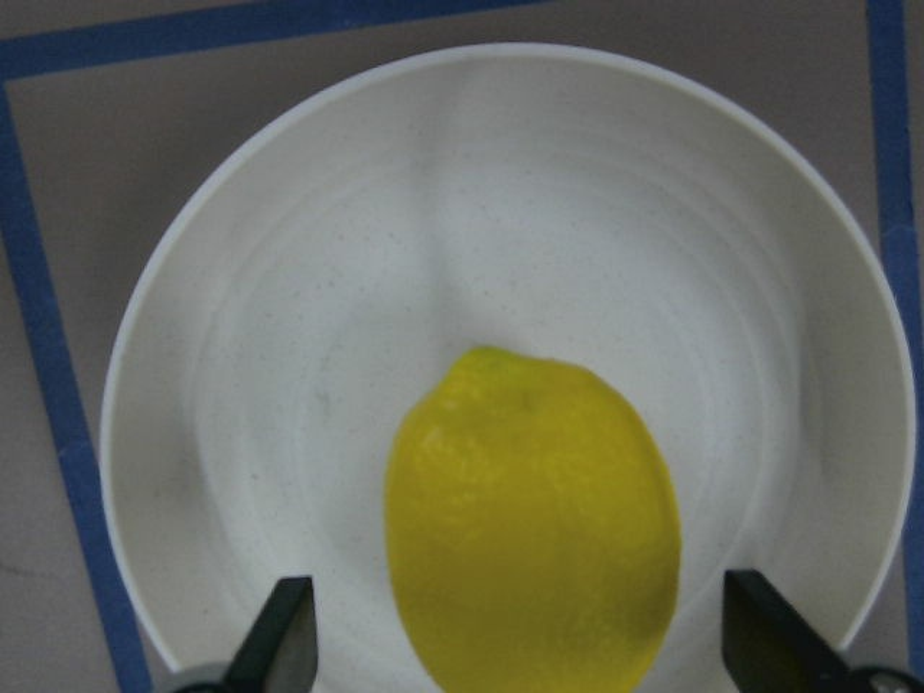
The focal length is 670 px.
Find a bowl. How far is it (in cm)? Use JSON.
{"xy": [566, 202], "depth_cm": 17.5}
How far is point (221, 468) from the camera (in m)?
0.180
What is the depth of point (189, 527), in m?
0.176
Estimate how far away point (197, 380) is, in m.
0.173
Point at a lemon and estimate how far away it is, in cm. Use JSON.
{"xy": [534, 526], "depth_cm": 12.9}
